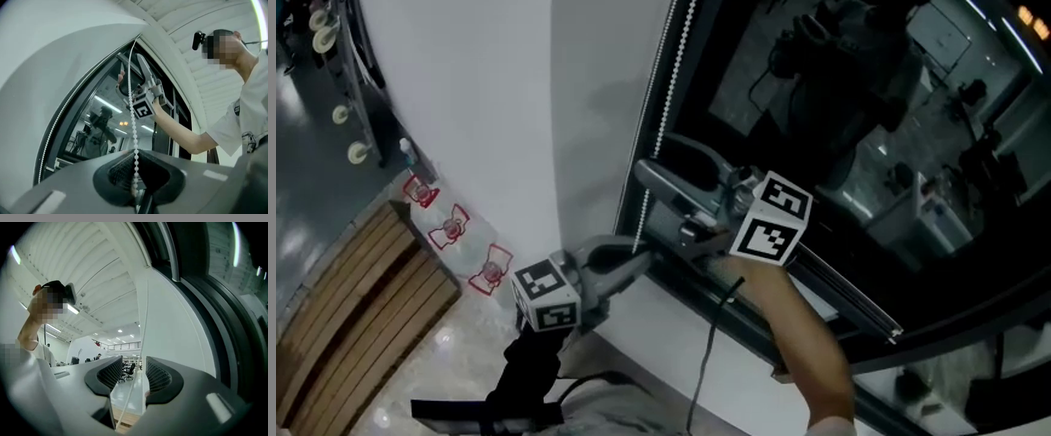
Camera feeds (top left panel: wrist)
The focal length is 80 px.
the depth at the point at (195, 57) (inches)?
39.1 inches
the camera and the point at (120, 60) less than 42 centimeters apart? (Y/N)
N
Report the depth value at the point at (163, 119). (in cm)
24.0 centimeters
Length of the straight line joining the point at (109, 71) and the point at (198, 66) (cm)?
162.4 centimeters
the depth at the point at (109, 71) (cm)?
41.9 centimeters
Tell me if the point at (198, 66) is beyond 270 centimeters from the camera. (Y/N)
N
